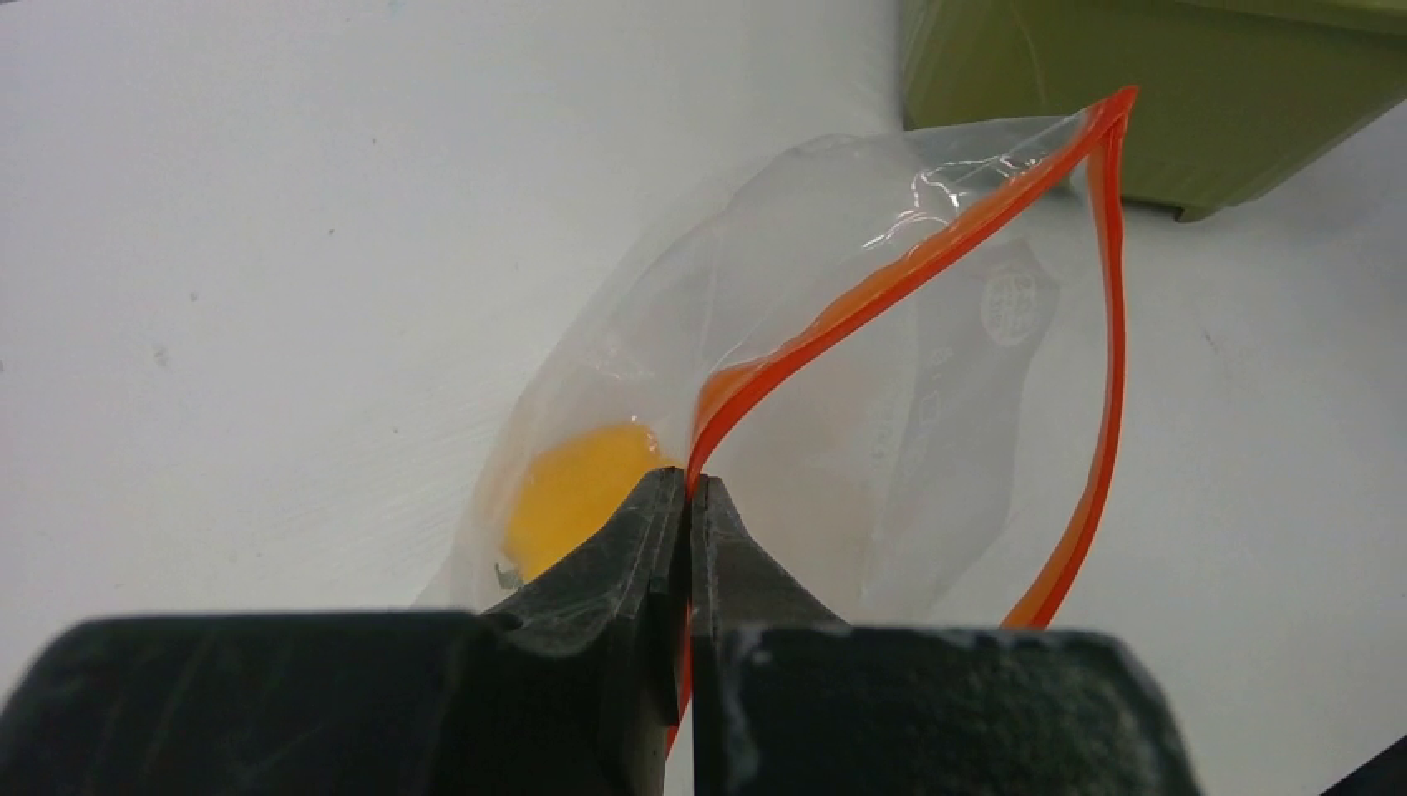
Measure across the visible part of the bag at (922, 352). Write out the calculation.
Physical span ≈ 31.5 cm
Endpoints: (563, 340), (1121, 360)
Span in the image = √((1121 − 563)² + (360 − 340)²) = 558 px
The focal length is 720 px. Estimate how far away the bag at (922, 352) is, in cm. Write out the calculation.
Distance from the camera = focal length × physical span / span in the image = 720 × 31.5 / 558 = 40.6 cm
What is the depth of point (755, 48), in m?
0.475
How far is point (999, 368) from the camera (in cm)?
39.4
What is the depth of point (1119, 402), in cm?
39.9
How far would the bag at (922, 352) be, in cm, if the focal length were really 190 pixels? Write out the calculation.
Distance from the camera = focal length × physical span / span in the image = 190 × 31.5 / 558 = 10.7 cm
